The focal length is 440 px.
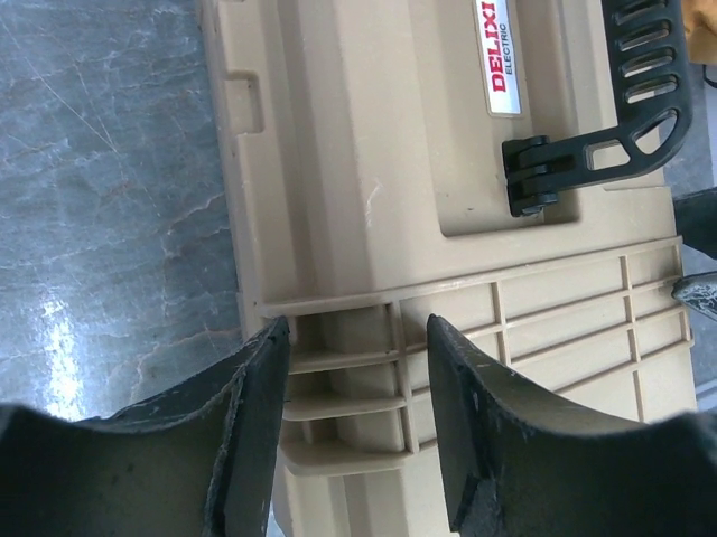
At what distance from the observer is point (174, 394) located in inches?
3.30

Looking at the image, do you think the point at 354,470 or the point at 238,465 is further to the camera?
the point at 354,470

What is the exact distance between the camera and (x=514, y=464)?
0.064 m

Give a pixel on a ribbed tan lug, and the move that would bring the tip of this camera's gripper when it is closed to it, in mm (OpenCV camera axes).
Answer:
(342, 392), offset (-6, 23, 5)

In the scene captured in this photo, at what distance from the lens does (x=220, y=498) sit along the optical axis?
73mm

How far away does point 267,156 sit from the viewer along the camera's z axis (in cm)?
15.8

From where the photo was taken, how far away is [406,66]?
0.512ft

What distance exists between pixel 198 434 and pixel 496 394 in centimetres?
5.2

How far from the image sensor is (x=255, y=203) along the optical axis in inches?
6.14

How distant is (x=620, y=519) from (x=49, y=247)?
0.334 m

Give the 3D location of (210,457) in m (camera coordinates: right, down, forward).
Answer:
(-0.025, 0.030, 0.069)

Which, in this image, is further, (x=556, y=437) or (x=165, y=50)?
(x=165, y=50)

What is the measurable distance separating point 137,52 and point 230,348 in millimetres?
226

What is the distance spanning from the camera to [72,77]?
11.50 inches

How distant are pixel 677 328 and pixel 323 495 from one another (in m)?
0.199

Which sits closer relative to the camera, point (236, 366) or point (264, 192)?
point (236, 366)

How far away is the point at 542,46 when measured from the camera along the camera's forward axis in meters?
0.203

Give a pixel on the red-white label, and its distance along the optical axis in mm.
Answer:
(501, 57), 205 mm

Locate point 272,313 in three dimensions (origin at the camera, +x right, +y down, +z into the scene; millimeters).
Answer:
(-31, 15, 148)
